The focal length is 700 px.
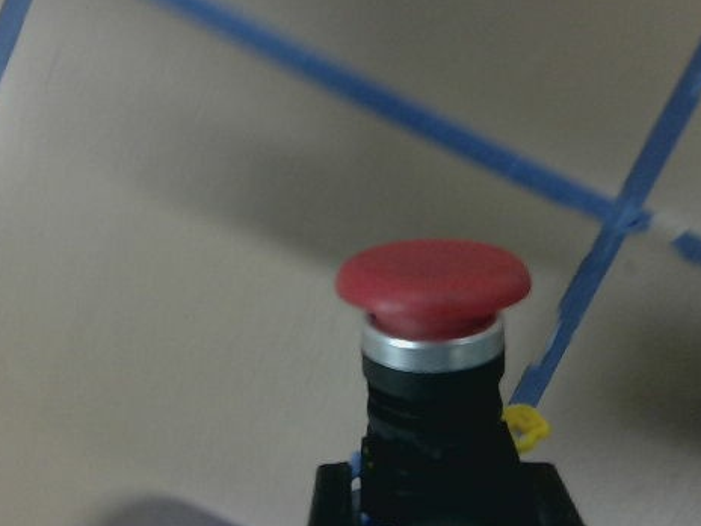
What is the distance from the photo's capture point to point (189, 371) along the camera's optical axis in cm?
27.9

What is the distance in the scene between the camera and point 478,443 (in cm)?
13.8

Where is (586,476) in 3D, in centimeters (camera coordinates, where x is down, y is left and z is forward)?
(8.2, -9.1, 26.7)

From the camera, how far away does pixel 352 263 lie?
14.0cm

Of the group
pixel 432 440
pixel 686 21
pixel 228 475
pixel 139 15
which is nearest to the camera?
pixel 432 440

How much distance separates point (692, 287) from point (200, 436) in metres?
0.197

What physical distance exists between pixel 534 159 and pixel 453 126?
0.032 metres

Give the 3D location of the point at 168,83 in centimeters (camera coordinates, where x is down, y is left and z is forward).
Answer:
(-6.7, 6.8, 26.5)

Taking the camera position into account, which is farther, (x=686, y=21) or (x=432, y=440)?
(x=686, y=21)

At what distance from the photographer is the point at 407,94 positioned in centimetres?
25.6

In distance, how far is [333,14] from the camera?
25.5 centimetres

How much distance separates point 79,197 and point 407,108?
0.131 m

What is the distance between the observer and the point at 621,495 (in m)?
0.267

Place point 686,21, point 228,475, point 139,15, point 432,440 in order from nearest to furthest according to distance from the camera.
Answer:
1. point 432,440
2. point 686,21
3. point 139,15
4. point 228,475

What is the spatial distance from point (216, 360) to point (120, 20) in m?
0.134

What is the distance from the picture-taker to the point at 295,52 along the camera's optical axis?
0.258m

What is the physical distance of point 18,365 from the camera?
0.287m

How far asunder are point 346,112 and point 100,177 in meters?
0.098

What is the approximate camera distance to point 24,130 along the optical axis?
274 millimetres

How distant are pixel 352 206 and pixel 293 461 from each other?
0.341 feet

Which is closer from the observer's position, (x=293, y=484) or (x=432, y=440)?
(x=432, y=440)

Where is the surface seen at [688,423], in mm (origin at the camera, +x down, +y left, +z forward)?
(61, -127, 260)

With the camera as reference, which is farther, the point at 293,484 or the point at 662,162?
the point at 293,484
